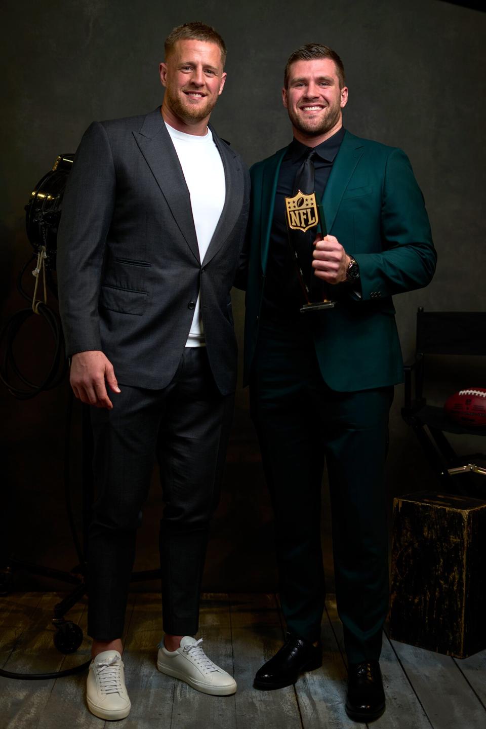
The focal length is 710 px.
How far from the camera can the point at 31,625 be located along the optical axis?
263 centimetres

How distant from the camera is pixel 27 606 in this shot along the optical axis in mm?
2816

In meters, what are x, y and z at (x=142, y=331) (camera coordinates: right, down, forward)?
(-0.28, -0.09, 2.02)

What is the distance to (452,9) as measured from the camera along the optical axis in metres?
2.95

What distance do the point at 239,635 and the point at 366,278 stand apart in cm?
142

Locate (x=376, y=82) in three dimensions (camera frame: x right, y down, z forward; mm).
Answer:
(550, -1163, 2945)

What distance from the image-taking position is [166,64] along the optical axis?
2123 millimetres

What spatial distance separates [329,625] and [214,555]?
2.02 ft

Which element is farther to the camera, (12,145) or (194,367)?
(12,145)

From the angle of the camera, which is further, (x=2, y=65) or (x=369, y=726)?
(x=2, y=65)

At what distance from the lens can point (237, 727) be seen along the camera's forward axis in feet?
6.45

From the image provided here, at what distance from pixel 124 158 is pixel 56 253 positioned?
1.35 feet

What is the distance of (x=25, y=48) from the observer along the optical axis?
285 cm

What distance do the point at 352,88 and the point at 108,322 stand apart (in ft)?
5.22

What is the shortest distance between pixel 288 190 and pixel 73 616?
1.77 meters

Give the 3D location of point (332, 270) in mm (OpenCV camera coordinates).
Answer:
(240, -253, 1922)

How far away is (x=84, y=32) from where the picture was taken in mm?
2861

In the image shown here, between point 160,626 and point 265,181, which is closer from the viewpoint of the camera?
point 265,181

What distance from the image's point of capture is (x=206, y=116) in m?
2.12

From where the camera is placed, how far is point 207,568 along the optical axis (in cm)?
307

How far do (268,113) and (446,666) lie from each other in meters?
2.19
